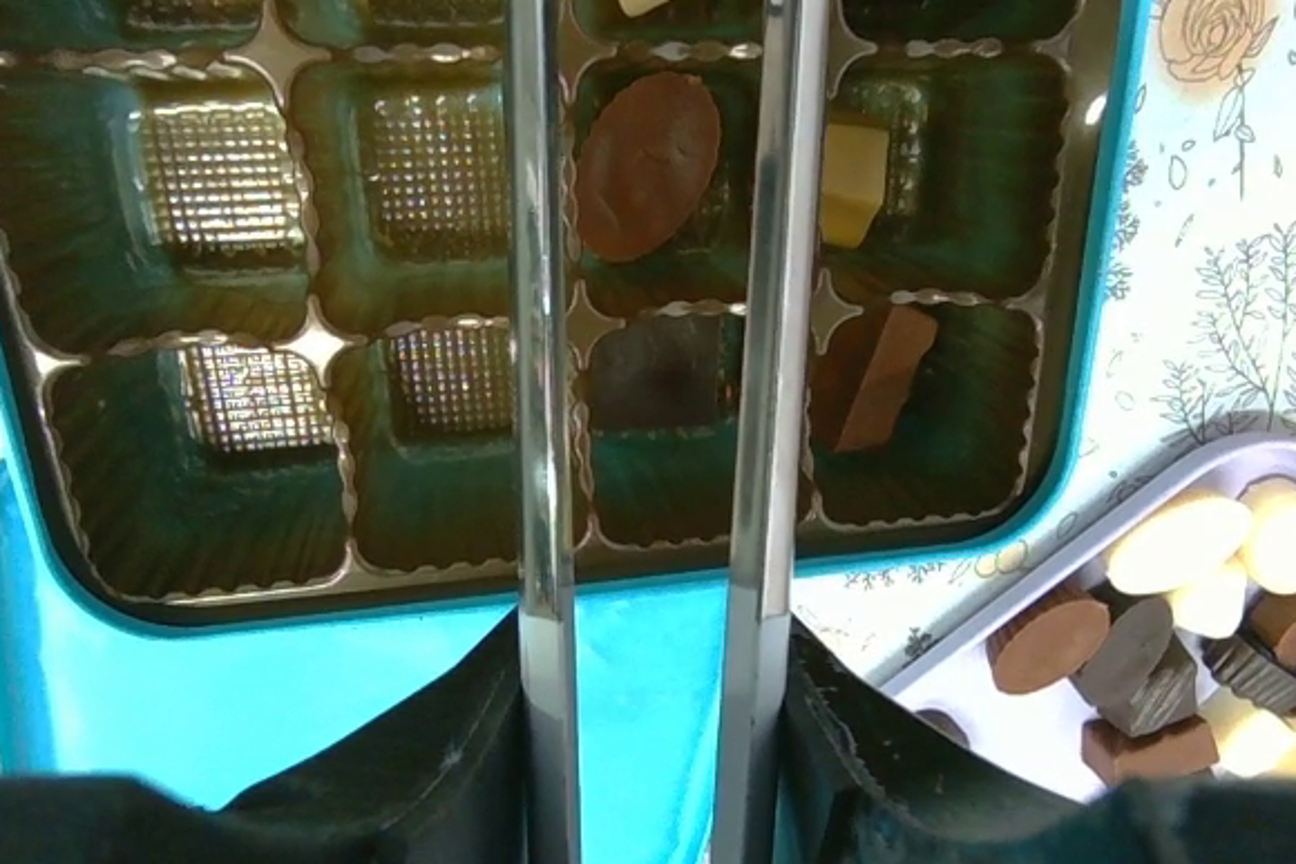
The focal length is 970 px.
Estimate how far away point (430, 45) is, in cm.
17.6
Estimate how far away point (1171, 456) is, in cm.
27.1
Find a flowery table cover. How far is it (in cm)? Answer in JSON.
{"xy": [1252, 342], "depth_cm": 25.9}
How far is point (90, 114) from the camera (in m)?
0.156
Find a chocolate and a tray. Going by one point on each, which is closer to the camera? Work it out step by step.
Chocolate: at (653, 141), depth: about 17.6 cm
Tray: at (1022, 728), depth: about 30.5 cm
Compare the depths: 17.6 < 30.5
Closer: chocolate
